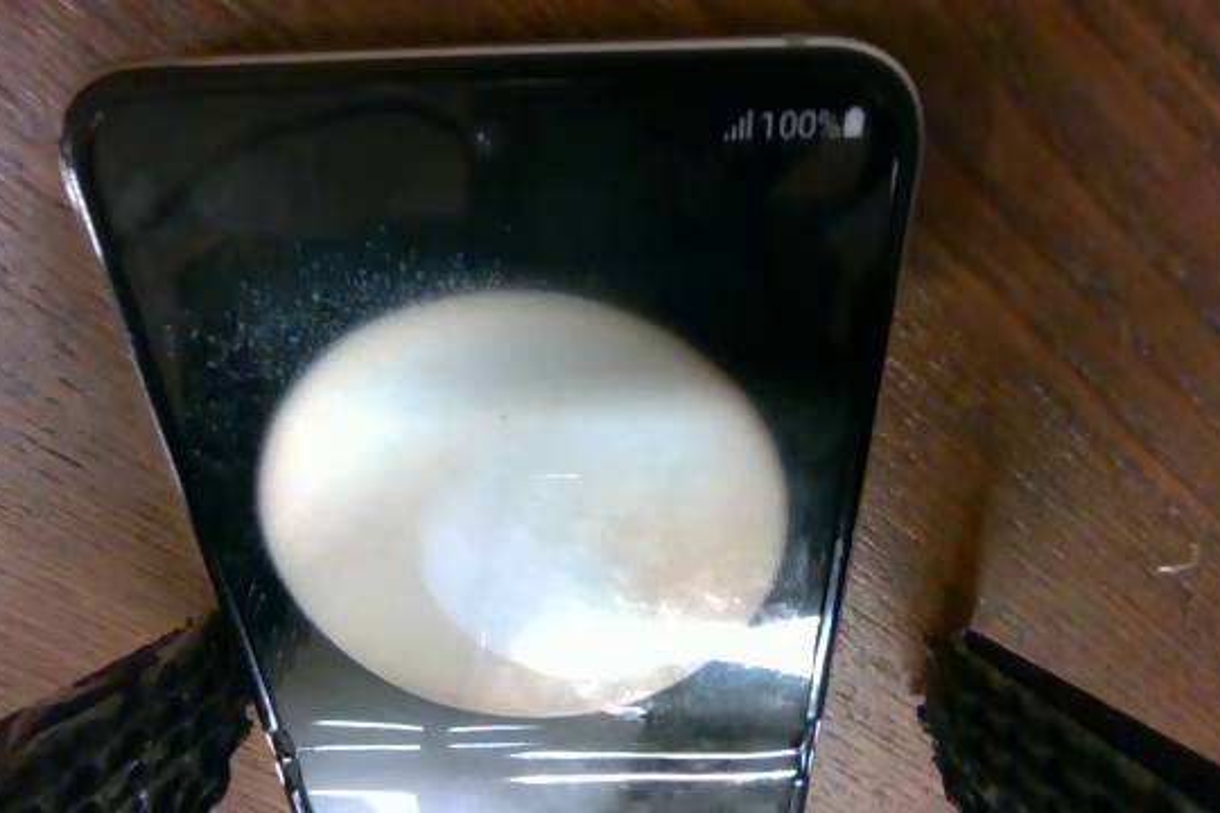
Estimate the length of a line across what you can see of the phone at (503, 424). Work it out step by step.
True span ≈ 7.3 cm
Opposite edges: (158, 427), (870, 422)
Apparent span = √((870 - 158)² + (427 - 422)²) = 712 px
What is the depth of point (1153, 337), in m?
0.077
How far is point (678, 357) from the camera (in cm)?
7.1
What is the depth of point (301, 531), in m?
0.081
